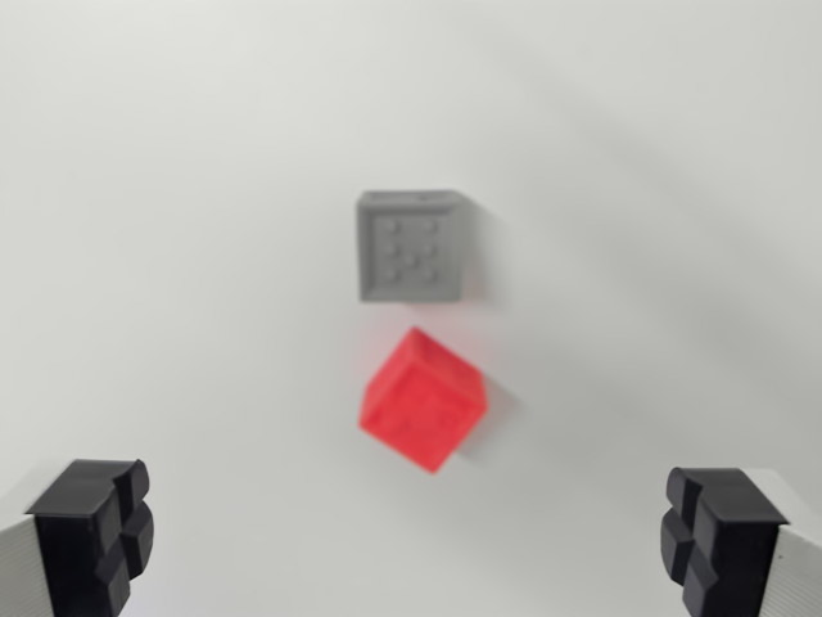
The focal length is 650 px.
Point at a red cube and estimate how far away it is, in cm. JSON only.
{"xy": [424, 404], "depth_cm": 36.5}
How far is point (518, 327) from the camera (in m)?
0.408
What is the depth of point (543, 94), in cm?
37.0
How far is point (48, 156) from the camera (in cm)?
37.6
